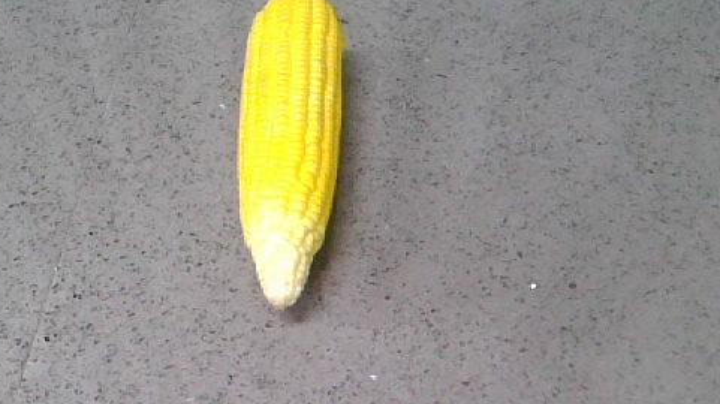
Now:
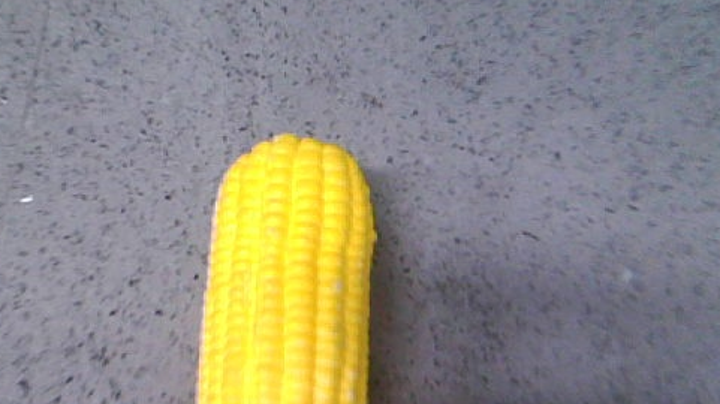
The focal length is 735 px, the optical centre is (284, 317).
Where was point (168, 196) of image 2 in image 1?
[217, 64]
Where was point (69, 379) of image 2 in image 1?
[156, 146]
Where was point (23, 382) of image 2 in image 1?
[127, 148]
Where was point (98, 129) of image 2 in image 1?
[174, 37]
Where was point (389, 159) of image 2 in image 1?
[353, 45]
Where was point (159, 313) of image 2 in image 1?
[212, 116]
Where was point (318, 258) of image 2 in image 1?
[309, 35]
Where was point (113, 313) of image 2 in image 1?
[183, 116]
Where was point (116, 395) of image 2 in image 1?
[185, 153]
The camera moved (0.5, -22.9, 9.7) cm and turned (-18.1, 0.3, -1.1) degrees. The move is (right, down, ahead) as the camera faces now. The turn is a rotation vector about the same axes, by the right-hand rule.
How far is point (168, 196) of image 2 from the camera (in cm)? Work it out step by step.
Match in image 1: (217, 64)
Lens distortion: small
Without the rotation = (217, 64) rotated by (18.1, -0.3, 1.1) degrees = (209, -241)
Parallax in y = -241 - 196 = -437 px
Pixels from centre = -241 - 317 = -558 px
Depth = (focal length · move down - pixels from centre · move ahead) / parallax = (735 · (-22.9) - (-558) · 9.7) / (-437) = (-16831.5 - (-5412.6)) / (-437) = -11418.9 / (-437) = 26.1 cm
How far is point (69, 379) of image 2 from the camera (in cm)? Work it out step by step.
Match in image 1: (156, 146)
Lens distortion: small
Without the rotation = (156, 146) rotated by (18.1, -0.3, 1.1) degrees = (140, -131)
Parallax in y = -131 - 379 = -510 px
Pixels from centre = -131 - 317 = -448 px
Depth = (focal length · move down - pixels from centre · move ahead) / parallax = (735 · (-22.9) - (-448) · 9.7) / (-510) = (-16831.5 - (-4345.6)) / (-510) = -12485.9 / (-510) = 24.5 cm
